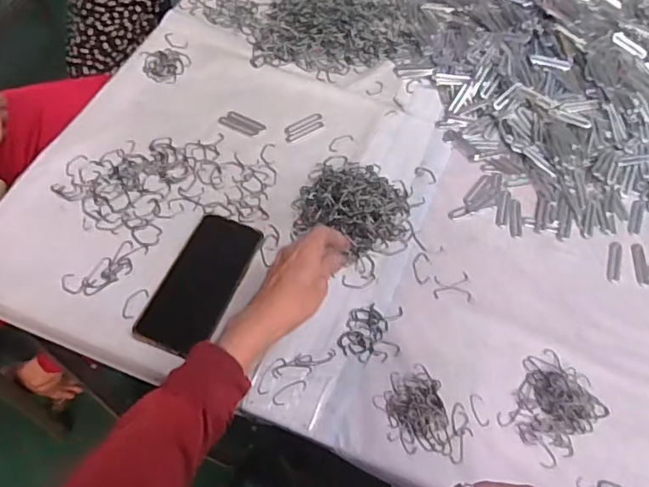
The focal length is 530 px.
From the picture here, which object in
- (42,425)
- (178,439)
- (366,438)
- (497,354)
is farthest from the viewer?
(42,425)

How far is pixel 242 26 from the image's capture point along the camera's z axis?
822 mm

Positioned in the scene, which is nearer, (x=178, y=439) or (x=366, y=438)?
(x=178, y=439)

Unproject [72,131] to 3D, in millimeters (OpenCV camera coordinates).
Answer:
(-329, -146, 689)

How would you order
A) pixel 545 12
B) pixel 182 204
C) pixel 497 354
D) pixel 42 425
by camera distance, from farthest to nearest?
1. pixel 42 425
2. pixel 545 12
3. pixel 182 204
4. pixel 497 354

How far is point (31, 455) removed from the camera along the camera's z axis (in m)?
1.07

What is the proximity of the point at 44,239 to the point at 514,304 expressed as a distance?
1.769 feet

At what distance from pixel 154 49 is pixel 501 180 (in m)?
0.53

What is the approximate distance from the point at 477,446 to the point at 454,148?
0.39m

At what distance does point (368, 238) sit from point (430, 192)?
0.11 meters

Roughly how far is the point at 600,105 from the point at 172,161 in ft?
1.91

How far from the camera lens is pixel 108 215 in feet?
2.06

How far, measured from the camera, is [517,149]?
0.72 m

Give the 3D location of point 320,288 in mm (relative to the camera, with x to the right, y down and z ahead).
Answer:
(-4, 40, 475)

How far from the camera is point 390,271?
0.61 meters

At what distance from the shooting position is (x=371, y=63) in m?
0.80

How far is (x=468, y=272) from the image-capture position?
621mm

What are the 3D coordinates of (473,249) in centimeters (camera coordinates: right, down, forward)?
(18.0, 0.7, 64.1)

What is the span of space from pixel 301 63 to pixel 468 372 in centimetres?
50.0

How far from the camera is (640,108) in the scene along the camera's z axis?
0.73 metres

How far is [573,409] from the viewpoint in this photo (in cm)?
54.1

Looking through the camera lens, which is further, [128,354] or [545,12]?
[545,12]

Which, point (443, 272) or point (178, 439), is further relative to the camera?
point (443, 272)
